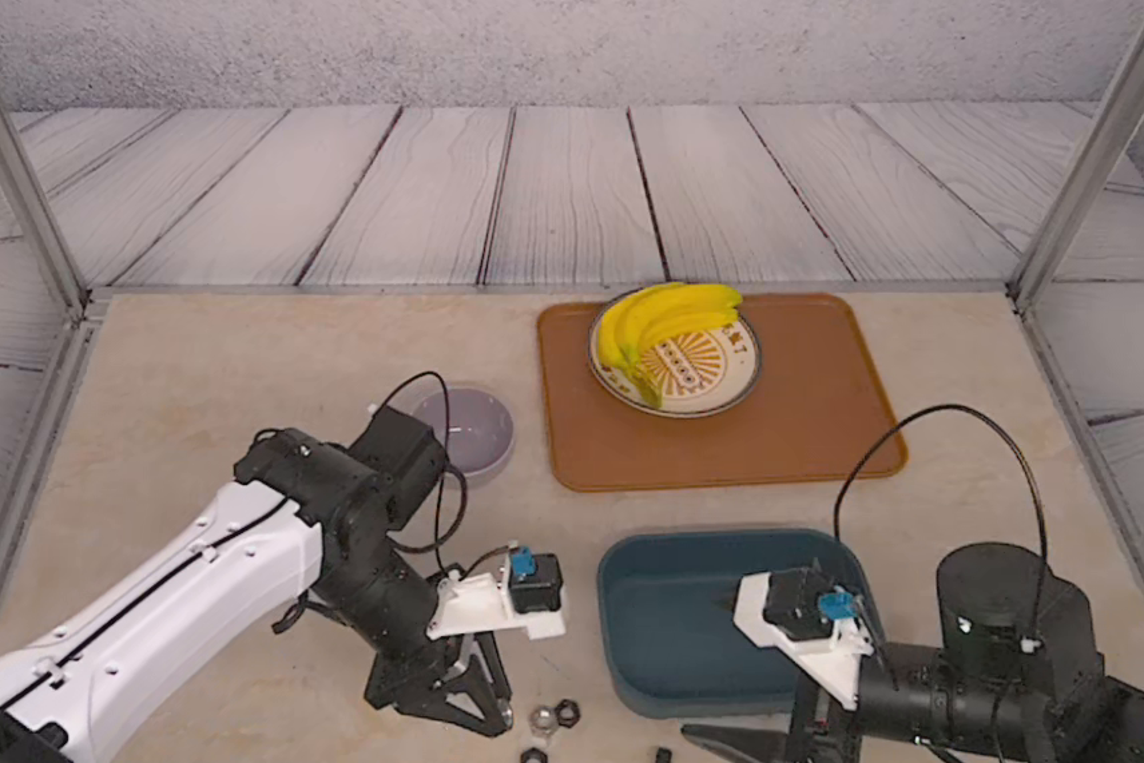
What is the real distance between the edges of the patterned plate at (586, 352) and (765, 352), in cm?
20.5
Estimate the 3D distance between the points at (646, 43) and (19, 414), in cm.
81.1
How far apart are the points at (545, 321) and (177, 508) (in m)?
0.461
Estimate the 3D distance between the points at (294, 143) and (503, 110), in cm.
23.4
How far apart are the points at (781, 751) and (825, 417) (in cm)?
58.2
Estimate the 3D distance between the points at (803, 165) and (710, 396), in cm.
28.4
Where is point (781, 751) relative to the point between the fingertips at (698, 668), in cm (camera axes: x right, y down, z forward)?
2.9, 1.9, -9.1
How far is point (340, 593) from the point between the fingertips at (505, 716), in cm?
16.5
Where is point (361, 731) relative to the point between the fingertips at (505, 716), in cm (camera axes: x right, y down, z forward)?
-12.5, 7.1, 16.7
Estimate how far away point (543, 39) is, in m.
1.018
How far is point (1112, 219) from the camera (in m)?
1.127
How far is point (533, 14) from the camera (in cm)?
99.8
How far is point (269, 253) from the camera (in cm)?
123.6
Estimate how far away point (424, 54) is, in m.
1.030
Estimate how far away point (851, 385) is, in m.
1.129
